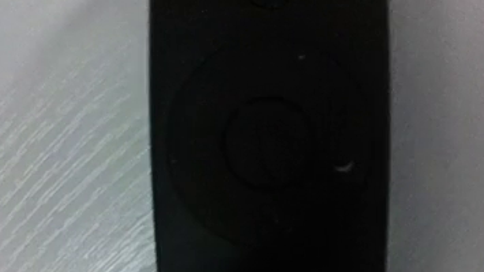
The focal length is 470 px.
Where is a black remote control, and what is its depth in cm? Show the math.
Position in the image: (270, 149)
Edges: (156, 230), (385, 230)
Size in the image = 385 - 156 = 229 px
Physical size ≈ 3.6 cm
Depth = focal length · physical size / size in the image = 470 · 3.6 / 229 = 7.4 cm
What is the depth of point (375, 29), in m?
0.067
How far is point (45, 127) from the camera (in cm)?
8.2
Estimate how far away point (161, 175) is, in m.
0.071
